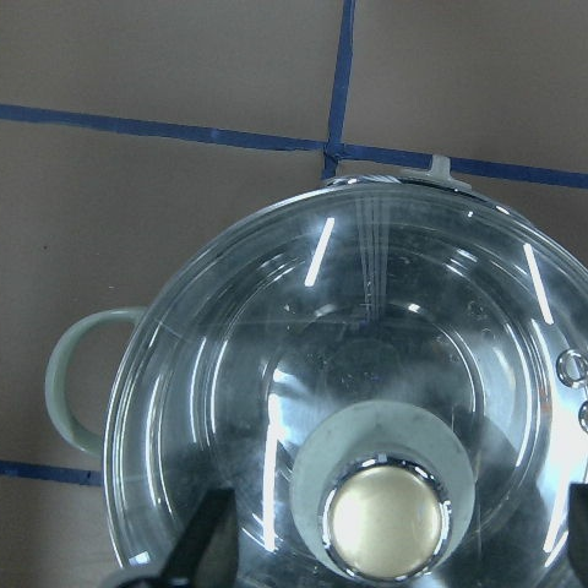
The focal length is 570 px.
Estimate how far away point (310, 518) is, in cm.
20.7
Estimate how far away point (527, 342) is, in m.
0.265
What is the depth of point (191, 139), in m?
0.374
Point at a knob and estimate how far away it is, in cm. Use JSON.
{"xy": [385, 521], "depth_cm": 18.7}
